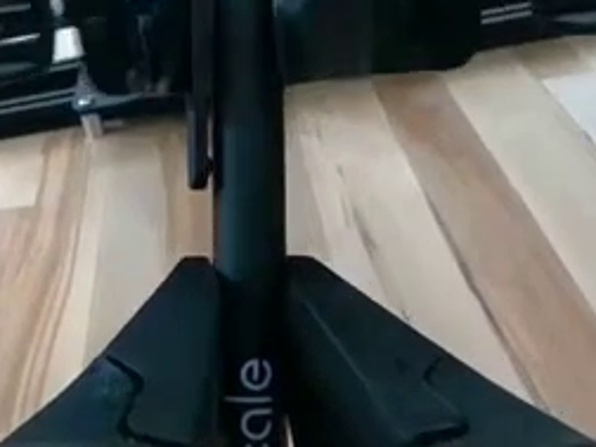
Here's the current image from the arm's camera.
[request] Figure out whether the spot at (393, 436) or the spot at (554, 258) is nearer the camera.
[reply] the spot at (393, 436)
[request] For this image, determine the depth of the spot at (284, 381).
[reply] 99 mm
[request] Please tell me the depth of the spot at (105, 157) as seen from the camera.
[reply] 483 mm
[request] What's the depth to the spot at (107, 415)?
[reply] 62 mm
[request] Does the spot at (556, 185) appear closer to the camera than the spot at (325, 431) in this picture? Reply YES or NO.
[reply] NO
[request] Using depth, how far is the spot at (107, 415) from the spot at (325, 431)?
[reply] 30 mm
